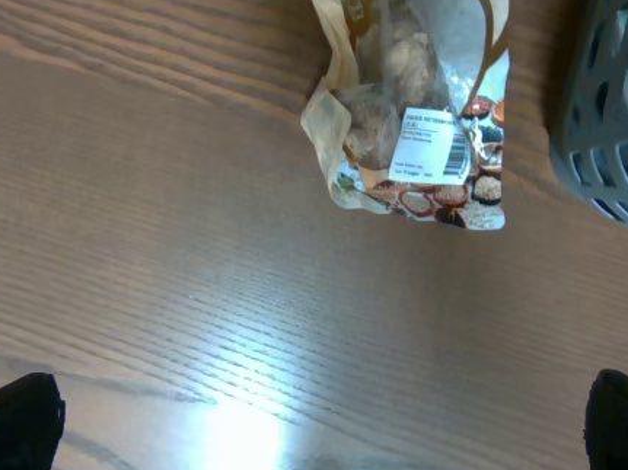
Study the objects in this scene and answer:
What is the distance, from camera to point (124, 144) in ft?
0.94

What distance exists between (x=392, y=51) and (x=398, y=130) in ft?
0.13

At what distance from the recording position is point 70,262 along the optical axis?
11.53 inches

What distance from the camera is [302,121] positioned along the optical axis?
26.7 cm

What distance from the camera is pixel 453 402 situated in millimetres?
303

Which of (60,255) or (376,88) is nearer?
(376,88)

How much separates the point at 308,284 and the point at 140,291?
0.350 feet

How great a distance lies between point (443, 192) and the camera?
277 millimetres

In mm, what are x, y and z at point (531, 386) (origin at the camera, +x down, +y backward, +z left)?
(95, -303, -135)

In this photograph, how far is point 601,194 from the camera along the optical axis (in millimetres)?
234

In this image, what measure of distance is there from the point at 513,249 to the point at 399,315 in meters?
0.08

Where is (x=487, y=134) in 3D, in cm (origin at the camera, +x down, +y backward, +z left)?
(-5.8, -28.0, -10.0)

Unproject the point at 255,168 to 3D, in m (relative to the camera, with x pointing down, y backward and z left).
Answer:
(-0.041, -0.290, 0.036)

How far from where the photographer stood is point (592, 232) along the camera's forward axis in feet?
0.97

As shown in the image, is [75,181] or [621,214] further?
[75,181]

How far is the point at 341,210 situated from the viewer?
0.961 ft

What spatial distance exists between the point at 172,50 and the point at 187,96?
30 mm

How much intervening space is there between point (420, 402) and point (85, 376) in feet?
0.71

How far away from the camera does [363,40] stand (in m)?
0.26

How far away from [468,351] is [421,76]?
169mm

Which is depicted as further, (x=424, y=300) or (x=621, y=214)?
(x=424, y=300)
